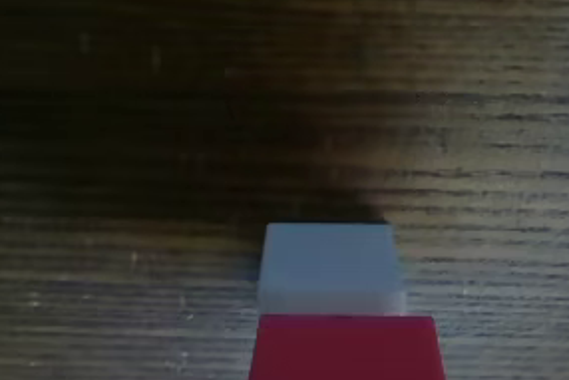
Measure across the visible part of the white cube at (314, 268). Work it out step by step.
Physical size ≈ 2.5 cm
Edge pixels: (261, 268), (402, 268)
Size in the image = 402 − 261 = 141 px
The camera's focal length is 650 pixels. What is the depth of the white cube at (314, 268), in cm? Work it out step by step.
Distance = focal length × physical size ÷ size in the image = 650 × 2.5 ÷ 141 = 11.5 cm
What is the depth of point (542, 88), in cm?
12.5
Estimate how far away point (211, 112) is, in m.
0.12
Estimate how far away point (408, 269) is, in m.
0.14
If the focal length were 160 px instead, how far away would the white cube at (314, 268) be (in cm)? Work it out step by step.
Distance = focal length × physical size ÷ size in the image = 160 × 2.5 ÷ 141 = 2.8 cm
